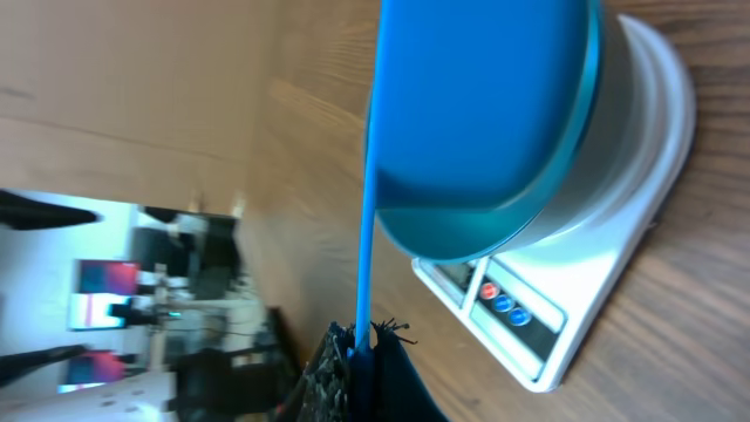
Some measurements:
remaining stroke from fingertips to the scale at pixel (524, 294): 128 mm.
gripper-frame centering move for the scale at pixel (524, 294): Right: 97 mm, down: 80 mm.
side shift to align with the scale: Right: 97 mm.
